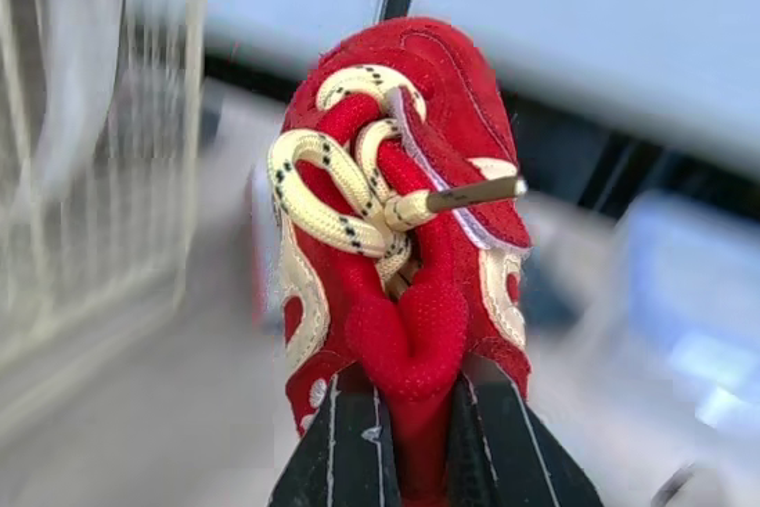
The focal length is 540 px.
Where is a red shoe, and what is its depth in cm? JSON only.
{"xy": [410, 71], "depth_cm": 12.0}
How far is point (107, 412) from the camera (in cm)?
24.3
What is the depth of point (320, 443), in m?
0.068
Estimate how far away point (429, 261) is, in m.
0.093
